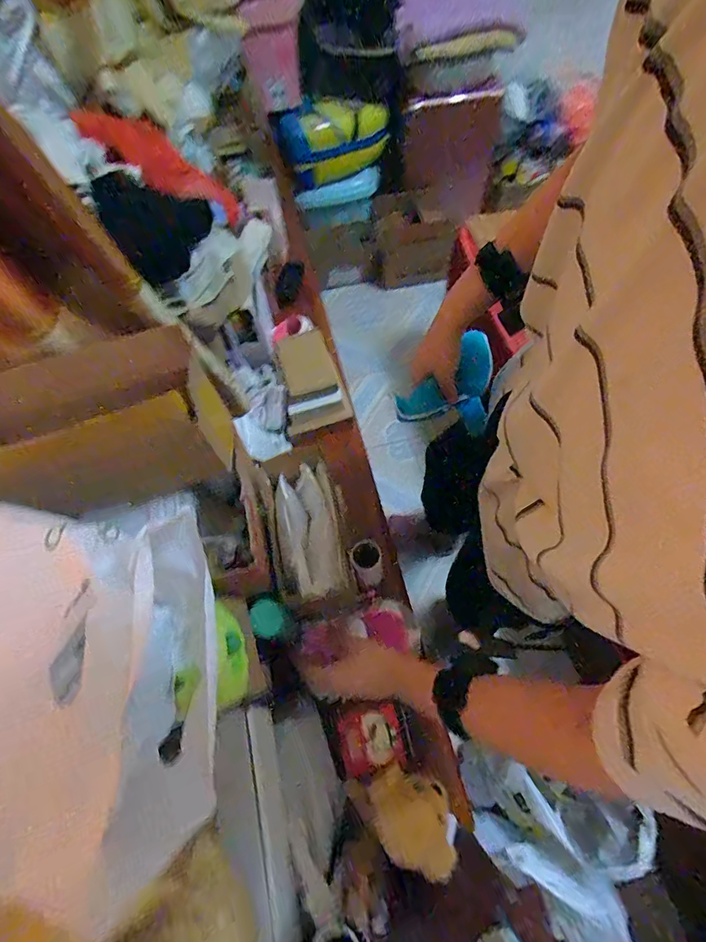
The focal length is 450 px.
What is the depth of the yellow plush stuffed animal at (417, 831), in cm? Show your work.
Endpoints: (395, 765), (437, 883)
Physical size ≈ 14.8 cm
Apparent size = √((437 - 395)² + (883 - 765)²) = 125 px
Distance = focal length × physical size / apparent size = 450 × 14.8 / 125 = 53.3 cm
